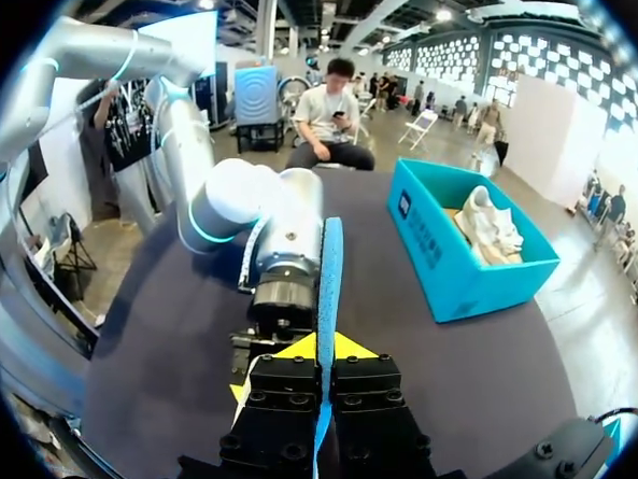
Input: Point (185, 300) — depth?
(1) 4 feet
(2) 1 foot
(3) 3 feet
(4) 2 feet
Output: (2)
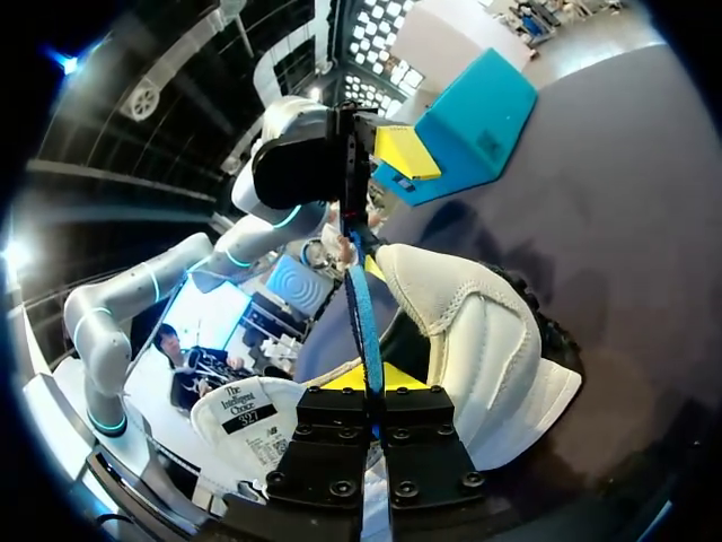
Input: Point (238, 113) — depth?
(1) 5 feet
(2) 12 feet
(3) 8 feet
(4) 3 feet
Output: (2)
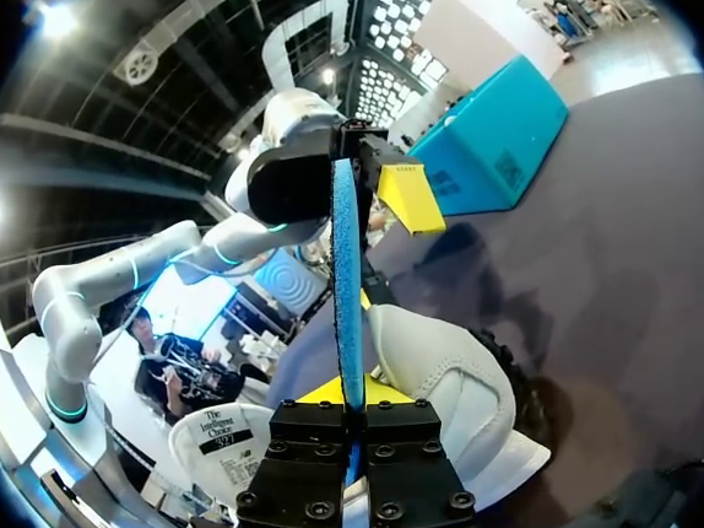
Input: Point (464, 146) — depth? Roughly is fine.
Output: 1 foot
